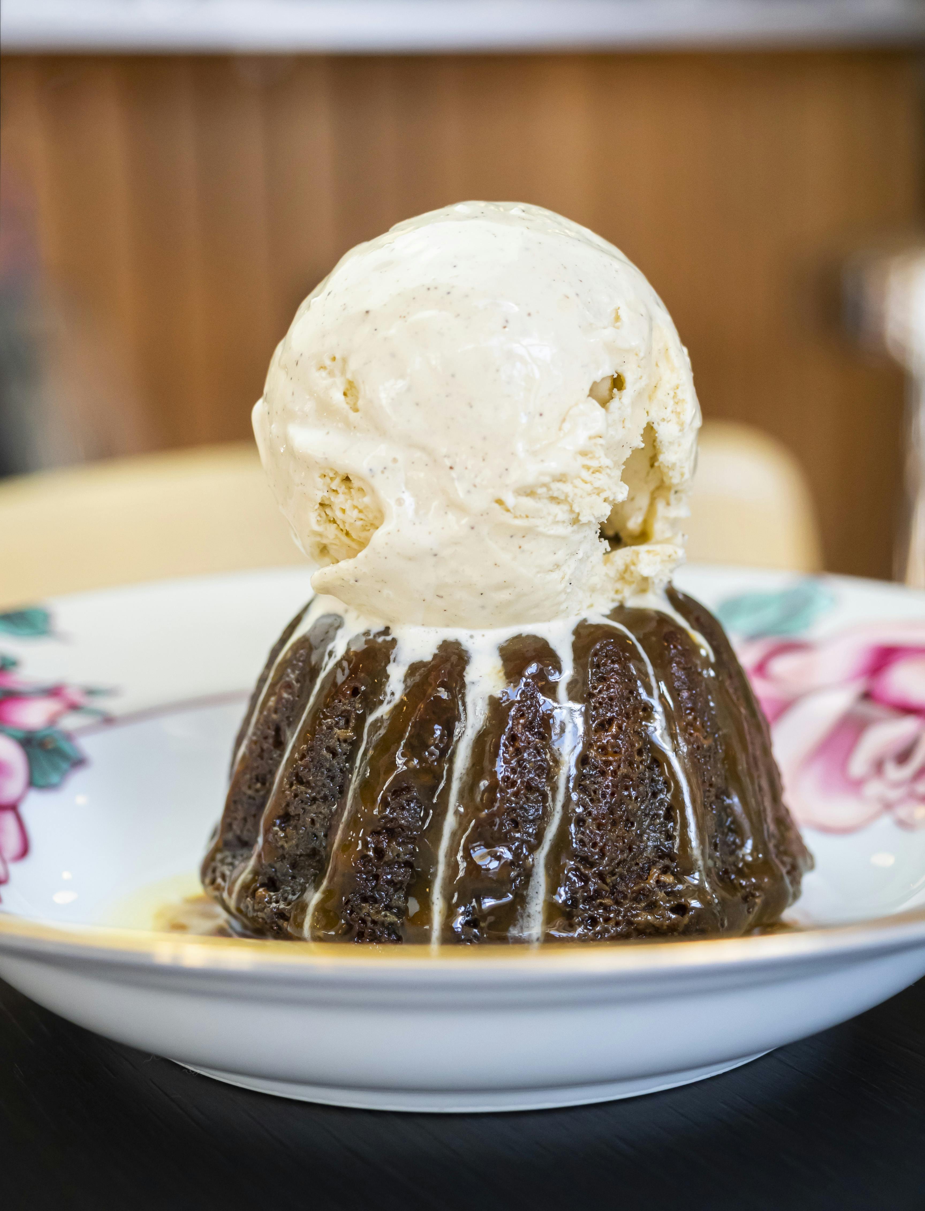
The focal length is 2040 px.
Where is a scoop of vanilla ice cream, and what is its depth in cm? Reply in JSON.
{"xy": [483, 424], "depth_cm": 26.0}
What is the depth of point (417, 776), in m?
0.268
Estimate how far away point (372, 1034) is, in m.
0.211
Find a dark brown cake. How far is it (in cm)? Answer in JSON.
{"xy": [508, 789], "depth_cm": 26.6}
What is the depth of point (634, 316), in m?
0.269
